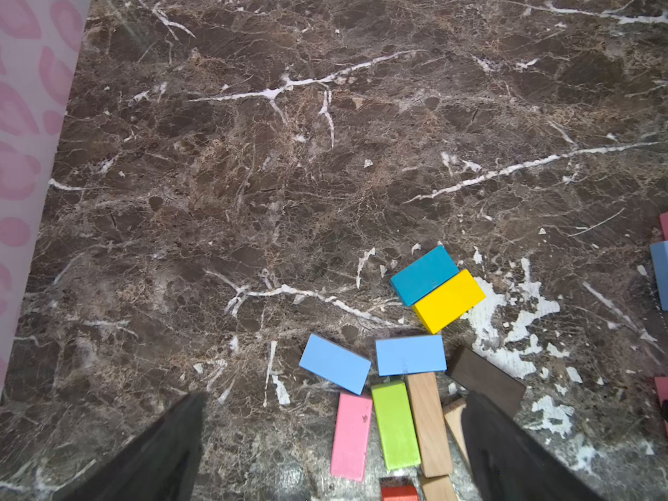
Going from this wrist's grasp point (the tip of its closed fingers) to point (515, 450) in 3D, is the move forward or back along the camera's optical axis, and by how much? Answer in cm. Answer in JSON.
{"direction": "back", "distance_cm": 2.2}

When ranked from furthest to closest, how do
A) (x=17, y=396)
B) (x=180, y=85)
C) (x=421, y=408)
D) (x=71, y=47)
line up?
(x=71, y=47) → (x=180, y=85) → (x=17, y=396) → (x=421, y=408)

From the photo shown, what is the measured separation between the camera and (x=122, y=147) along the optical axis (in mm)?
329

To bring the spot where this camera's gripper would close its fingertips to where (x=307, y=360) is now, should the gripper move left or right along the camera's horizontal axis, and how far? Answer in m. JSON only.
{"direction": "left", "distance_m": 0.024}

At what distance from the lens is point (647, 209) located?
0.940 ft

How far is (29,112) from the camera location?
346 millimetres

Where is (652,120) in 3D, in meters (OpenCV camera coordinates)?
(0.347, -0.132, 0.307)

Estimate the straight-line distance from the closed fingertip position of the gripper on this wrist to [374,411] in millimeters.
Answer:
174

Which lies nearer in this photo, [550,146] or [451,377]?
[451,377]

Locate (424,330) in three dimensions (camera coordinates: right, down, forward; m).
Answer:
(0.087, 0.072, 0.271)

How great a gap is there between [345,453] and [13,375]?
0.335m

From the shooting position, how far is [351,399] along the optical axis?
0.247m

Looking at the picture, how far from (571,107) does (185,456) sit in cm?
43.9

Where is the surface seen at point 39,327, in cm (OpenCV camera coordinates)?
(-30.4, 7.4, 28.7)

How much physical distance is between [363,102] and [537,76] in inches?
8.01

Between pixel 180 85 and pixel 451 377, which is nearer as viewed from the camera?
pixel 451 377

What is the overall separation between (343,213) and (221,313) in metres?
0.157

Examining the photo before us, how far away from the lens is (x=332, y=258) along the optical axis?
29.0 cm

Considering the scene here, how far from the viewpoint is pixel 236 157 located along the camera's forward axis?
32.0 centimetres

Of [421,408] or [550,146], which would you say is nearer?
[421,408]

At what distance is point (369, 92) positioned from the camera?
0.330 m

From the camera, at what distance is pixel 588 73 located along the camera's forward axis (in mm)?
323

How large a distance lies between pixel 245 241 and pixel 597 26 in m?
0.478

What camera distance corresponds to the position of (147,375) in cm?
27.2

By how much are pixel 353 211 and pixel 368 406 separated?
176mm

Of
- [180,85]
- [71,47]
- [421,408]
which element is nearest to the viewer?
[421,408]

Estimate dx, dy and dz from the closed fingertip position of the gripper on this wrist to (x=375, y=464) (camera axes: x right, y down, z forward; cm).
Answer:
(3.6, 12.7, 15.3)
